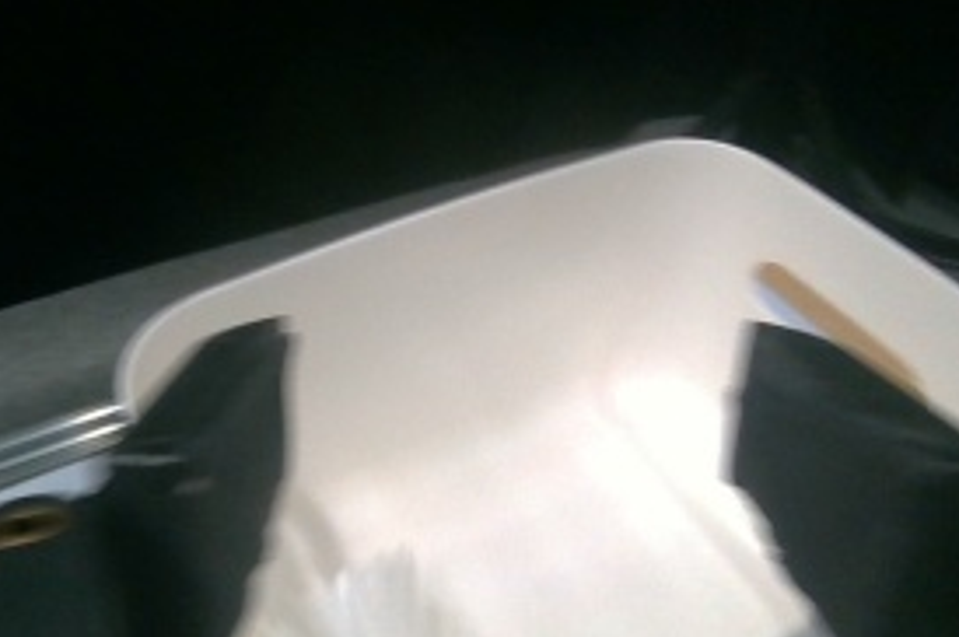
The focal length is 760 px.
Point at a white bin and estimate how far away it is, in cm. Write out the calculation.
Location: (516, 323)
Edges: (436, 610), (781, 173)
Size in the image = √((781 − 436)² + (610 − 173)²) = 557 px
Actual size ≈ 23.2 cm
Distance = focal length × actual size ÷ size in the image = 760 × 23.2 ÷ 557 = 31.7 cm
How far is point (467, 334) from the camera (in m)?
0.34
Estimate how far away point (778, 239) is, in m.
0.31
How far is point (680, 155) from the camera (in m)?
0.32
